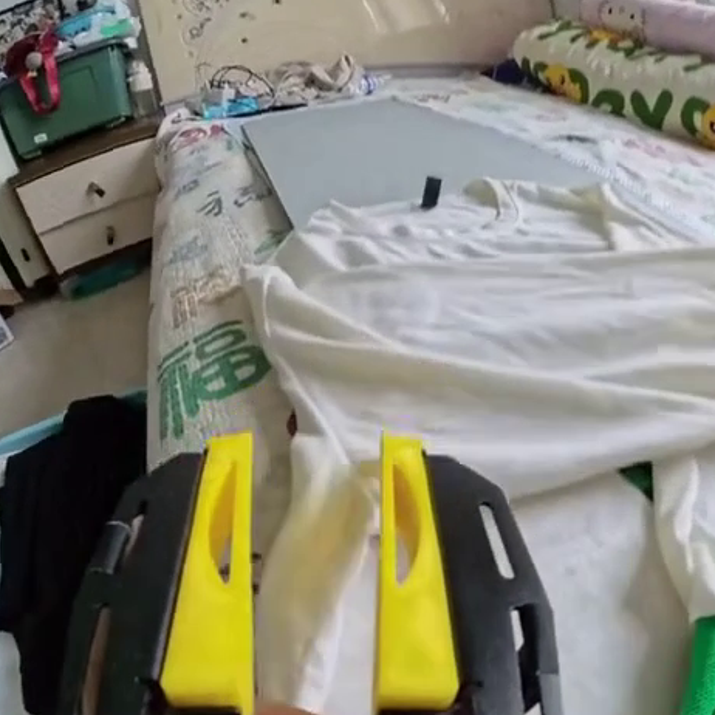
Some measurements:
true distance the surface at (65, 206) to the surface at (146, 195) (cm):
40
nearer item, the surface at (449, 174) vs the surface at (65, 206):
surface at (449, 174)
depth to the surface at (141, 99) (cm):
202
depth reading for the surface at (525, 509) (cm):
29
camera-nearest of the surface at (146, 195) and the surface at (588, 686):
surface at (588, 686)
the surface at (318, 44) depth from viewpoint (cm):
231
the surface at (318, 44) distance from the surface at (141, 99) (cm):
109
